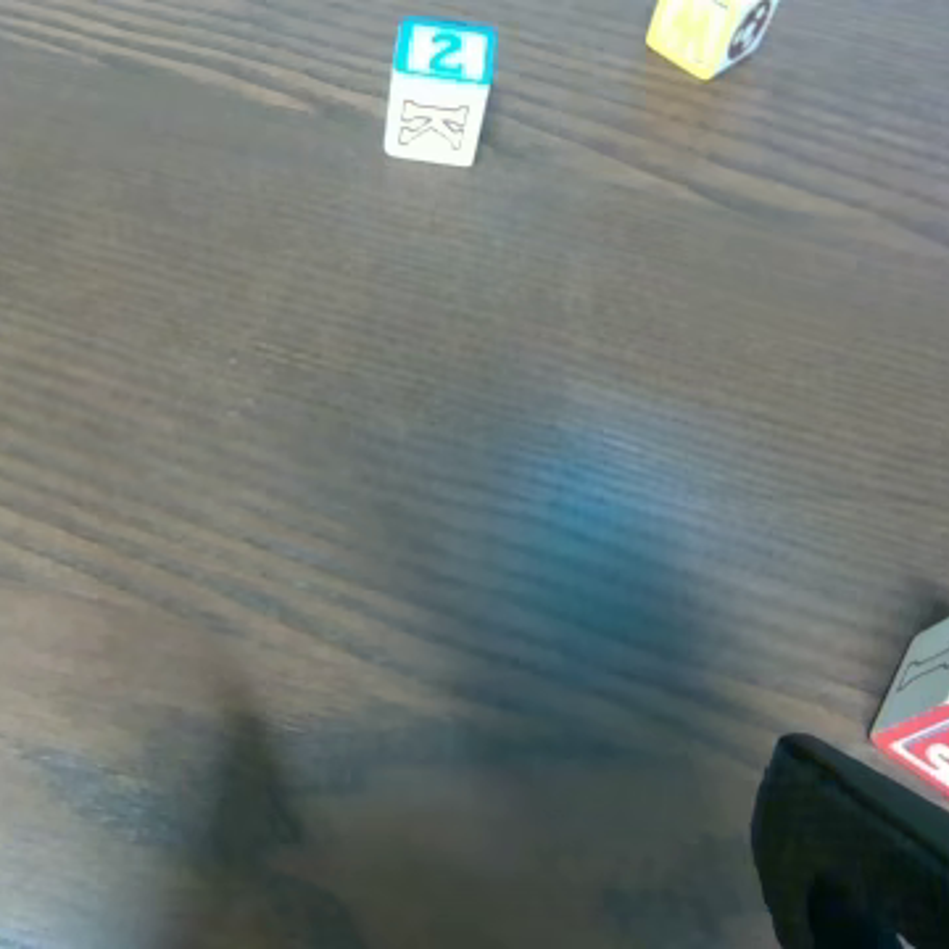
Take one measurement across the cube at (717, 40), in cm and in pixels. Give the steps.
Physical size ~ 4.0 cm
Edges: (647, 40), (760, 40)
Size in the image = 760 - 647 = 113 px
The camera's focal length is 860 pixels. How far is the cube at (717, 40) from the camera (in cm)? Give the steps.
Depth = focal length * physical size / size in the image = 860 * 4.0 / 113 = 30.4 cm
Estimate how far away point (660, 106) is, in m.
0.300
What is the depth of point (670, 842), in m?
0.177
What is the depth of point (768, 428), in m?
0.232
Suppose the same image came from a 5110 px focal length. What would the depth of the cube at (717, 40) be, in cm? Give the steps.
Depth = focal length * physical size / size in the image = 5110 * 4.0 / 113 = 180.9 cm
